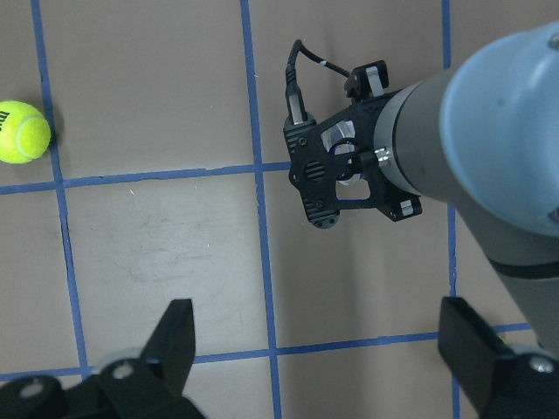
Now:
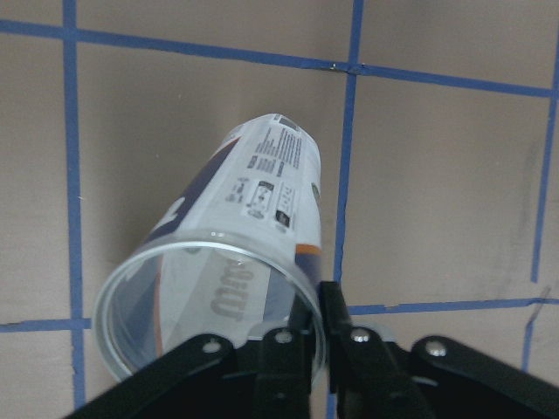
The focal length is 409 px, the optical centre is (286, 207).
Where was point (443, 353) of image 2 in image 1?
on the gripper
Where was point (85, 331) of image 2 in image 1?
[265, 174]
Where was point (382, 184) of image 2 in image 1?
[478, 42]
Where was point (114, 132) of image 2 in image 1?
[273, 25]
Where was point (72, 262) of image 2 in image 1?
[253, 123]
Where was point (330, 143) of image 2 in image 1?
[431, 13]
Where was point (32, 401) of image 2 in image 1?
[235, 227]
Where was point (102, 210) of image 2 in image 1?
[270, 83]
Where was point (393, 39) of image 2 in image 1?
out of view
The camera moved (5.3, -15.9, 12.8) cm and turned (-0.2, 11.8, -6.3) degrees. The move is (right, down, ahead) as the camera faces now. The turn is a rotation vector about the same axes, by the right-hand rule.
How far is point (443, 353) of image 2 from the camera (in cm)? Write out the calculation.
Match in image 1: it moves with the camera, so can't triangulate
Depth: about 10.5 cm
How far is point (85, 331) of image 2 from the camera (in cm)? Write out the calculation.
Match in image 1: (265, 174)
Lens distortion: small
With the camera's turn undone = (265, 174) rotated by (0.2, -11.8, 6.3) degrees = (183, 165)
Parallax in y = 165 - 331 = -166 px
Pixels from centre = 165 - 207 = -42 px
Depth = (focal length * move down - pixels from centre * move ahead) / parallax = (409 * (-15.9) - (-42) * 12.8) / (-166) = (-6503.1 - (-537.6)) / (-166) = -5965.5 / (-166) = 35.9 cm
